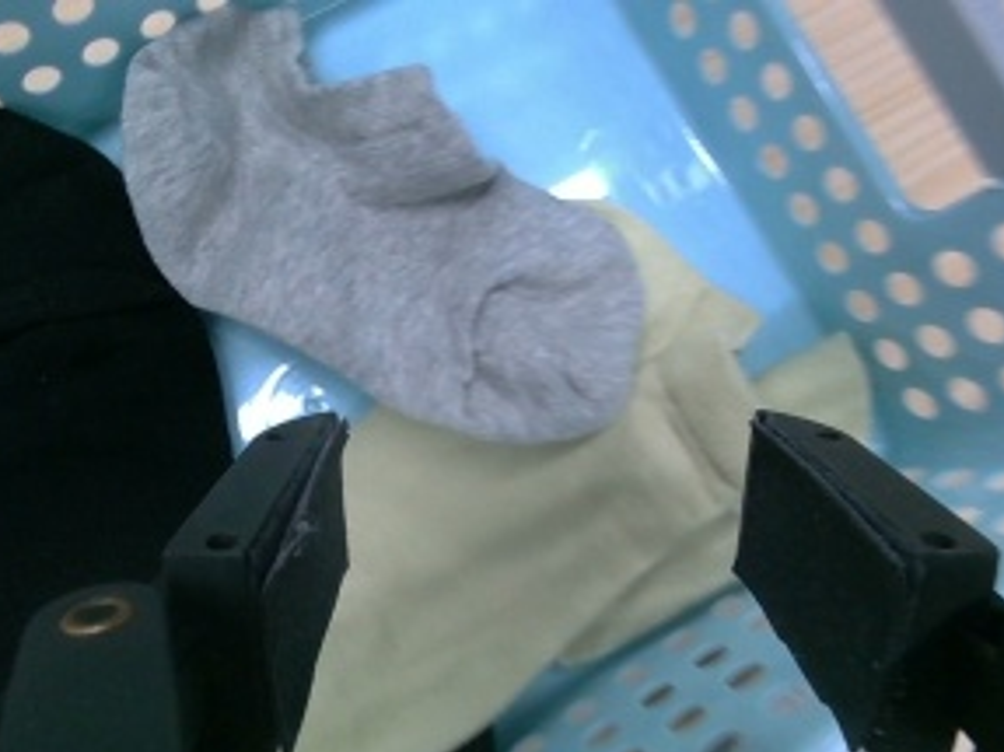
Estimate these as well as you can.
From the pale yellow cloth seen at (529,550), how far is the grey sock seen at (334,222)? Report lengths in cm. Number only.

9.4

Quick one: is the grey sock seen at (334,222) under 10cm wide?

yes

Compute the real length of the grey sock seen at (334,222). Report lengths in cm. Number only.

13.5

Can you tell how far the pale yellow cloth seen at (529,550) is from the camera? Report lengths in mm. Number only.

189

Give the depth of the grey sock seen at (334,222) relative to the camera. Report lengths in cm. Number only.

18.5

